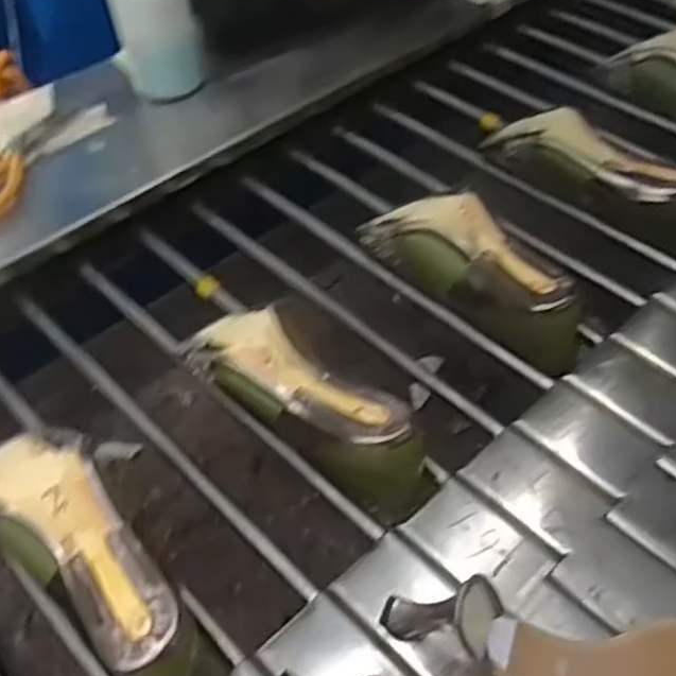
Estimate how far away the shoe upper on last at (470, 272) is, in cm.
63.4
